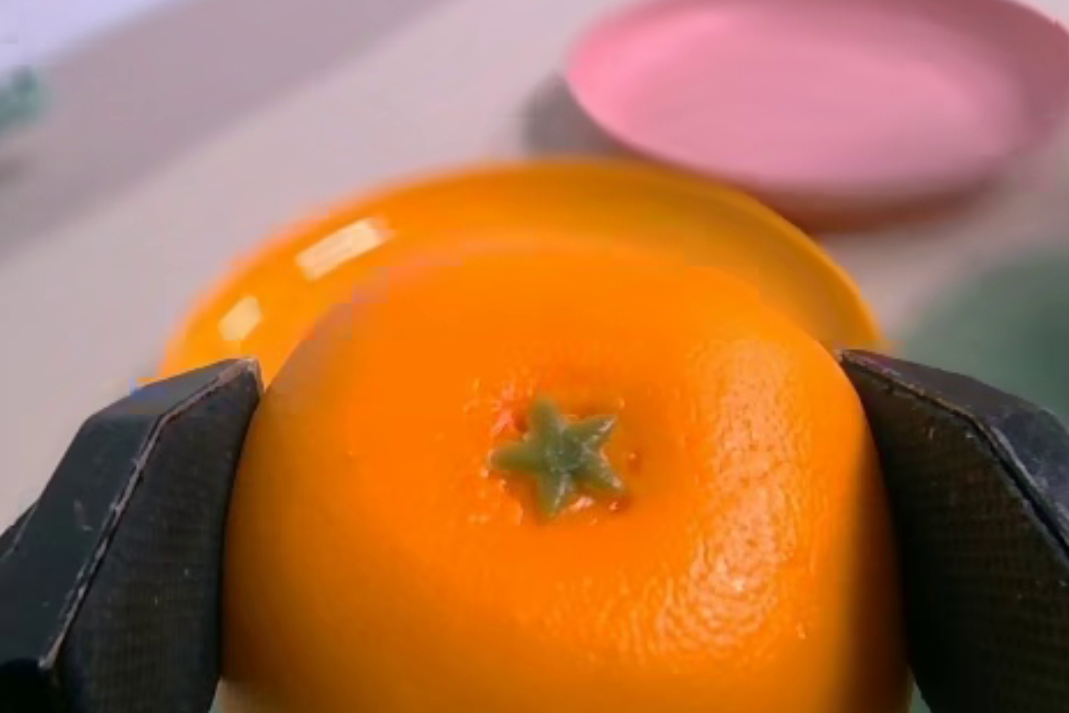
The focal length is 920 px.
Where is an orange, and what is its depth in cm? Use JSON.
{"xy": [556, 533], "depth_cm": 7.5}
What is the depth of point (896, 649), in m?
0.079
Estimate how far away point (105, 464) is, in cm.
7.1
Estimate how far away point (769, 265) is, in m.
0.270
